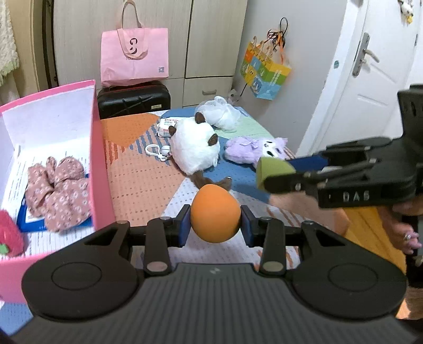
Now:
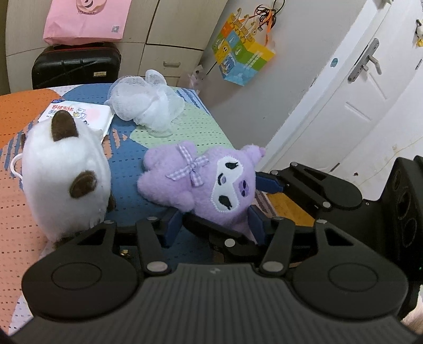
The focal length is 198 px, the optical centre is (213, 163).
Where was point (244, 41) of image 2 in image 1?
[265, 63]
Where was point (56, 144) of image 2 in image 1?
[198, 124]
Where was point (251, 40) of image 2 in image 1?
[270, 62]
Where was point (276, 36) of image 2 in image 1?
[289, 54]
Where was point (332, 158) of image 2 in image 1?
hidden
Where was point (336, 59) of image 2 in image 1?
[337, 62]
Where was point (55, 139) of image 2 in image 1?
[197, 123]
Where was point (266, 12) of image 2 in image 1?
[276, 35]
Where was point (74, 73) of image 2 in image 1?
[134, 108]
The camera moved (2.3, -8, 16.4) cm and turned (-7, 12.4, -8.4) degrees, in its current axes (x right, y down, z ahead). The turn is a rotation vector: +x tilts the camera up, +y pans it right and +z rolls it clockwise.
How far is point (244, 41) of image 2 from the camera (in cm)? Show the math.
Match in image 1: (265, 63)
Lens distortion: too large to triangulate
Depth by eye ≈ 59.9 cm
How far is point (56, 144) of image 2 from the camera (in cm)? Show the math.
Match in image 1: (198, 124)
Lens distortion: too large to triangulate
Depth by eye ≈ 8.6 cm
